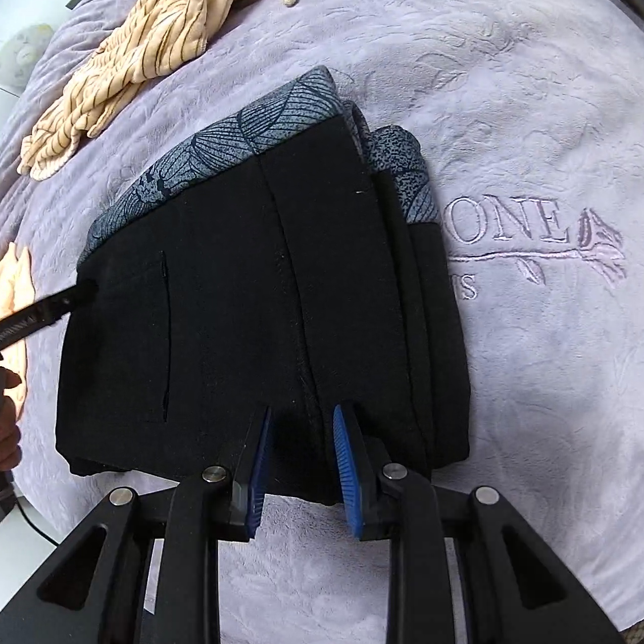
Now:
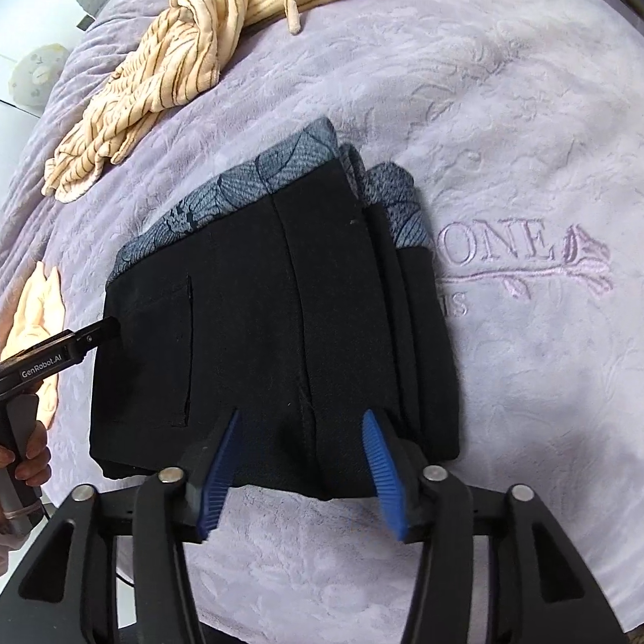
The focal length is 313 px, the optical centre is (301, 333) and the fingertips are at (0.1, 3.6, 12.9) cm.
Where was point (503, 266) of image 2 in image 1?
[516, 247]
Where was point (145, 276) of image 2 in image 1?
[116, 253]
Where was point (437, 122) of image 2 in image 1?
[444, 91]
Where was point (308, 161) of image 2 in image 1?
[304, 117]
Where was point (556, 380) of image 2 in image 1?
[571, 372]
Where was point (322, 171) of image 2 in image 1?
[321, 129]
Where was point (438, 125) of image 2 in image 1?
[445, 94]
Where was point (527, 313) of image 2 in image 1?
[541, 298]
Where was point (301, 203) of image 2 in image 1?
[295, 166]
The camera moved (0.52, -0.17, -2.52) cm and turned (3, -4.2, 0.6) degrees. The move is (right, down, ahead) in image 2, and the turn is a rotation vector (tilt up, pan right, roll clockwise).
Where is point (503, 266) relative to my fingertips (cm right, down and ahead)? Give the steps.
Match in image 1: (516, 247)
Lens distortion: too large to triangulate
Estimated depth: about 15.1 cm
Right of the camera: about 11.7 cm
Down from the camera: about -3.9 cm
From the fingertips = (right, down, depth) - fingertips = (11.7, -3.9, 15.1) - (0.1, 3.6, 12.9) = (11.6, -7.5, 2.2) cm
Is that point where the fingertips would close? no
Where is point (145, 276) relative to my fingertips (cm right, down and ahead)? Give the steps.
Match in image 1: (116, 253)
Lens distortion: too large to triangulate
Estimated depth: about 22.4 cm
Right of the camera: about -12.5 cm
Down from the camera: about -4.6 cm
From the fingertips = (right, down, depth) - fingertips = (-12.5, -4.6, 22.4) - (0.1, 3.6, 12.9) = (-12.6, -8.2, 9.5) cm
Is that point where the fingertips would close? no
